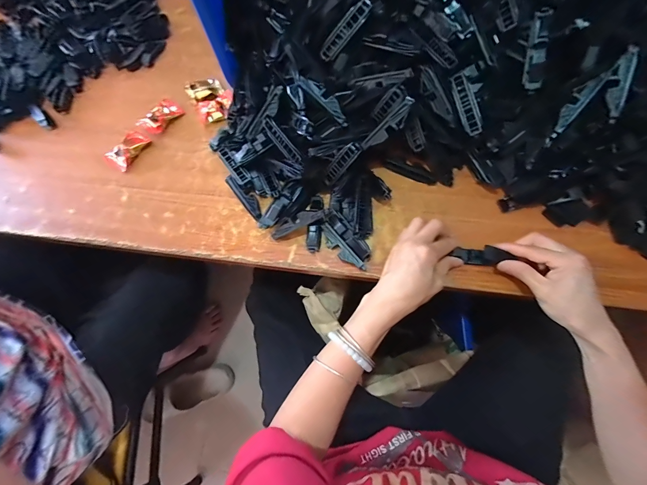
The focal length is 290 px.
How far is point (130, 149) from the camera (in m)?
0.430
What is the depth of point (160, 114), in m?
0.444
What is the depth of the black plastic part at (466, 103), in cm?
35.3
